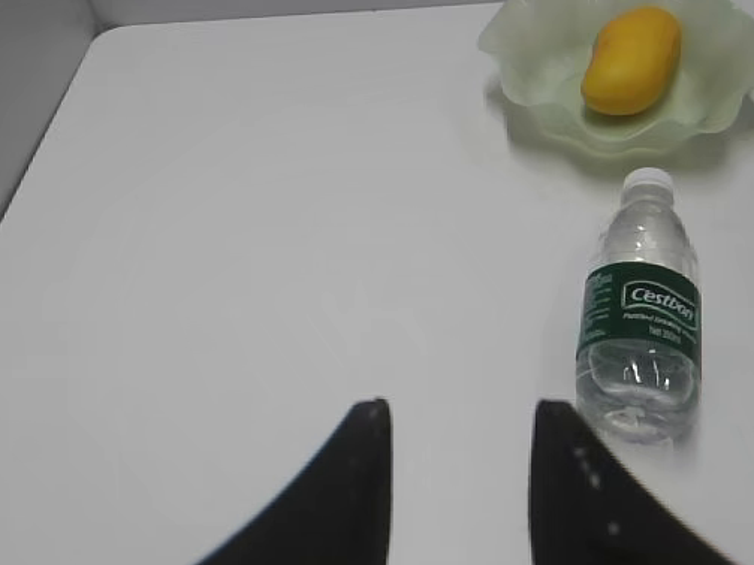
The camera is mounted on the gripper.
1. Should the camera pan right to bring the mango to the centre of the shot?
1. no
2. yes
2
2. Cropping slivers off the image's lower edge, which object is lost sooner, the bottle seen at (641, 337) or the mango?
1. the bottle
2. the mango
1
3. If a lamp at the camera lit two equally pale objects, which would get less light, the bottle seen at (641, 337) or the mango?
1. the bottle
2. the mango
2
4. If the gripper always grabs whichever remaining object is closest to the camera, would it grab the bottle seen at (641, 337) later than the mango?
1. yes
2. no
2
